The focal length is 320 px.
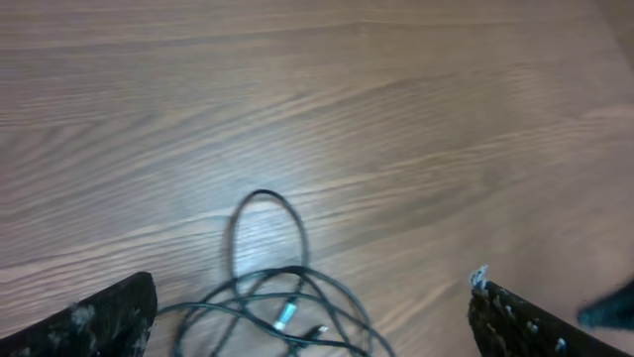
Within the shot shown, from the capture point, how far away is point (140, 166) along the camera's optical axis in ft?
1.076

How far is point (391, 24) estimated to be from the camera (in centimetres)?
49.9

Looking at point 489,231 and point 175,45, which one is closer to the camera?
point 175,45

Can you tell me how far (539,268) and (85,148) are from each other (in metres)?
0.586

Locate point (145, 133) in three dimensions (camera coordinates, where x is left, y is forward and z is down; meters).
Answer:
(0.183, 0.338, -0.048)

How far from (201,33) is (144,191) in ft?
0.675

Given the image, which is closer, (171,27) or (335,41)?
(171,27)

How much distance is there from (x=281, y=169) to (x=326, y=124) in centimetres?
8.6

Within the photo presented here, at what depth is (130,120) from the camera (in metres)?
0.337

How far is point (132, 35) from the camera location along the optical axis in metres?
0.363

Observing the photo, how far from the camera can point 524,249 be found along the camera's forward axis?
18.03 inches

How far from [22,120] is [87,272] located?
0.160 metres

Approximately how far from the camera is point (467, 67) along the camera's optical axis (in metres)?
0.526

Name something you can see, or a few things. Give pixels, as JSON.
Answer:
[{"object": "cables", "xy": [282, 303]}]

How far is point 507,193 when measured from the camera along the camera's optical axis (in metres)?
0.477

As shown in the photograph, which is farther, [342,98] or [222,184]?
[342,98]

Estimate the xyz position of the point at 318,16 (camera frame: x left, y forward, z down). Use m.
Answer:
(0.000, 0.457, -0.232)

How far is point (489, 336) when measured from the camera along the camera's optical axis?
86 millimetres
